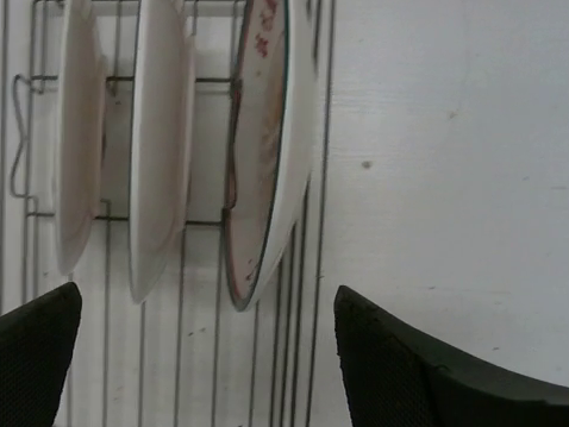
| the rack at 183,419 fingertip range | 28.3 cm |
| claw tip to the white plate at 83,68 distance | 16.0 cm |
